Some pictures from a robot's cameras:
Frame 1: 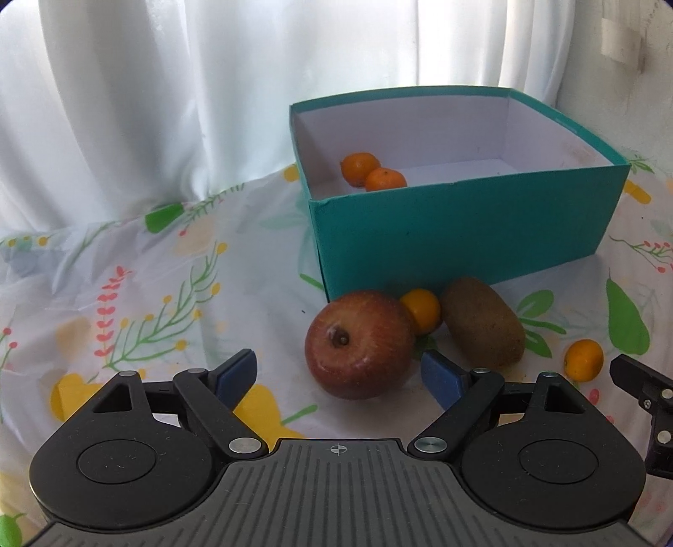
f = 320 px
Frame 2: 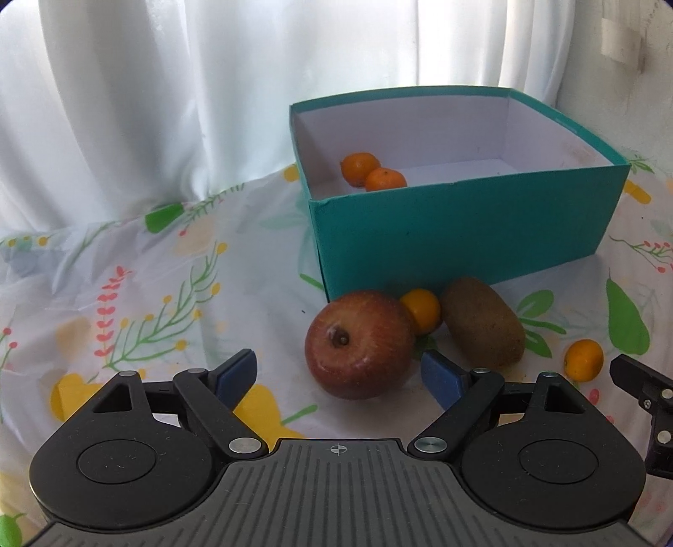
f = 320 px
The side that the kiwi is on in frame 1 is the right.
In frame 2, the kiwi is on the right.
